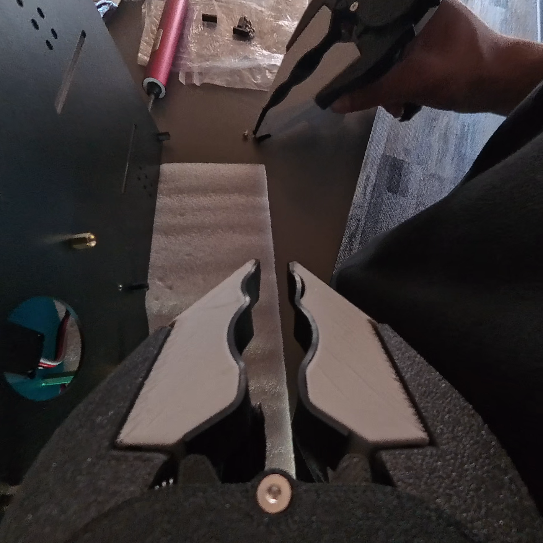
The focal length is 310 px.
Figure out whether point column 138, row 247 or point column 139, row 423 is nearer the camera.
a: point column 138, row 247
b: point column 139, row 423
b
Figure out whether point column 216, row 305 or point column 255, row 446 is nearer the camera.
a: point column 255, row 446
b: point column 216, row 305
b
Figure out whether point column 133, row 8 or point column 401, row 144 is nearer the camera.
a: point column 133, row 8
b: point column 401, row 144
a
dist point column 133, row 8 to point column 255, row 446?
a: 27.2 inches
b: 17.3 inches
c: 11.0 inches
b
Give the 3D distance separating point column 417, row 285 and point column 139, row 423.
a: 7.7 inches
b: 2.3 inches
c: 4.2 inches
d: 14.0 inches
a
